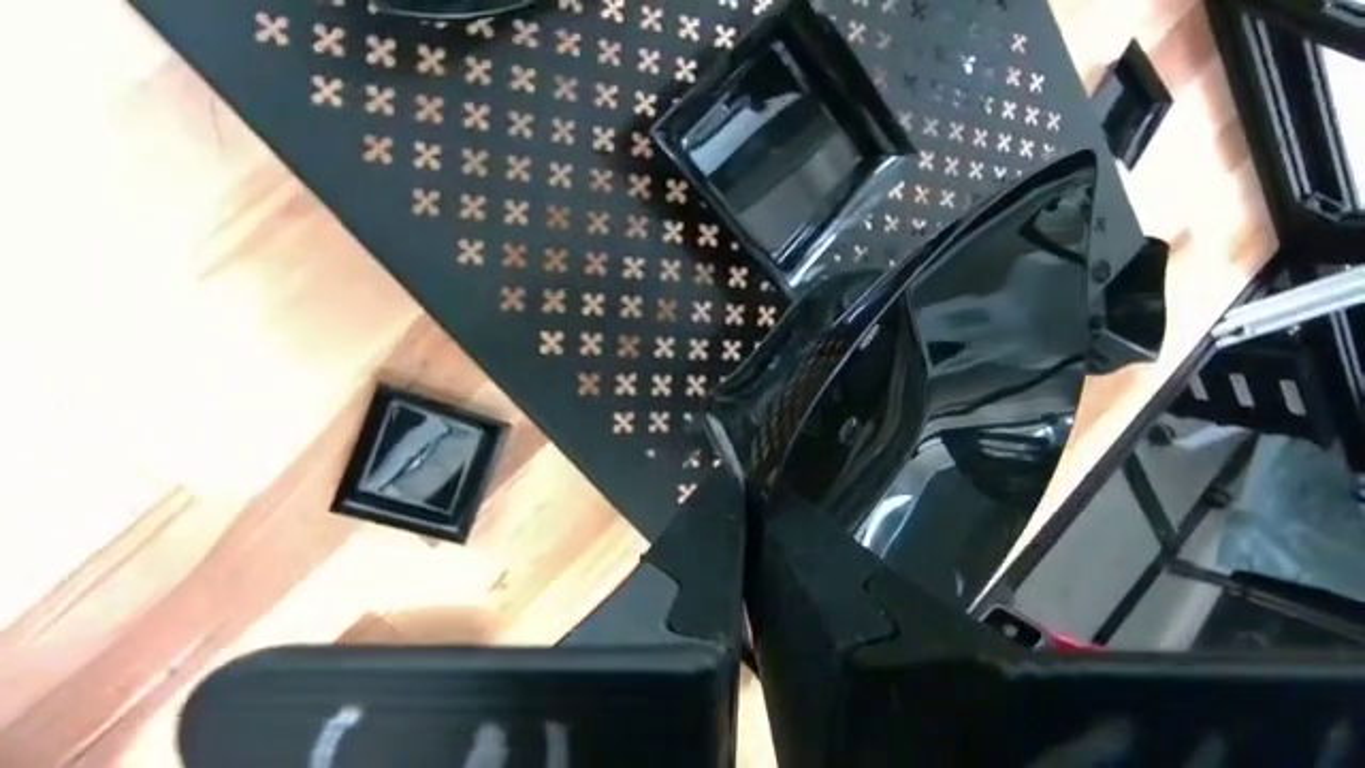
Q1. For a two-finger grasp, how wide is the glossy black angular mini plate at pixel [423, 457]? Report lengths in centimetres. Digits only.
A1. 6.1

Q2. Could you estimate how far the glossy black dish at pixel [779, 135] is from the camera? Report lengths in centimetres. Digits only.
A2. 20.0

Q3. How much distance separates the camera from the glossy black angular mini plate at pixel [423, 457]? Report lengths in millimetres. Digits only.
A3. 322

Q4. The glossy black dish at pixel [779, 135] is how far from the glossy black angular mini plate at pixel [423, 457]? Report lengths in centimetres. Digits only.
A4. 22.0

